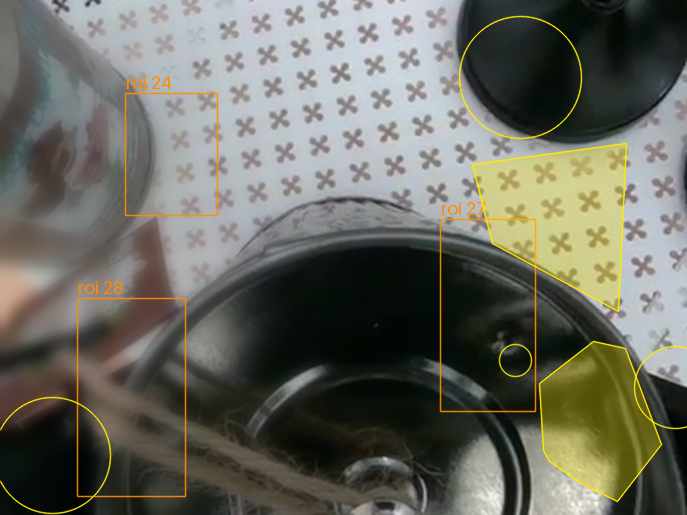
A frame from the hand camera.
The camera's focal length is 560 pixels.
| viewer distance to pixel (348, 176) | 0.182 meters. |
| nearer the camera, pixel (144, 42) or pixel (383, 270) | Pixel (383, 270). |
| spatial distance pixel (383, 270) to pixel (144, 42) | 0.157 meters. |
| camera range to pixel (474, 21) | 0.178 meters. |
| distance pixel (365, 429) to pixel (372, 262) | 0.023 meters. |
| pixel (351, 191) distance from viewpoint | 0.181 meters. |
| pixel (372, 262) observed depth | 0.073 meters. |
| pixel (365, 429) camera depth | 0.077 meters. |
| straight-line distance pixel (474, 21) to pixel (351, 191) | 0.065 meters. |
